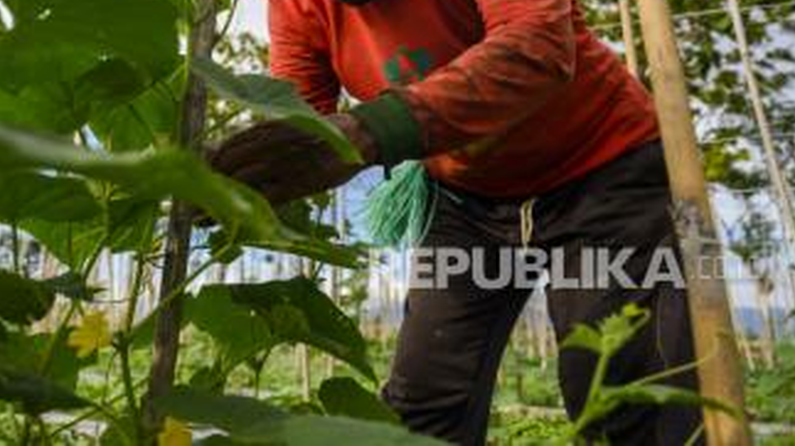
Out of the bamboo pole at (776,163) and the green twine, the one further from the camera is the bamboo pole.
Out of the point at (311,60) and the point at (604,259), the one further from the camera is the point at (311,60).
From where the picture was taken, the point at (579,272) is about 1.6 meters away.
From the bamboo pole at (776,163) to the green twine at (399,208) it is 2.6 meters.
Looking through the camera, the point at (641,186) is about 1.6 meters away.
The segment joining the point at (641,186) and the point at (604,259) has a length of 0.1 meters.
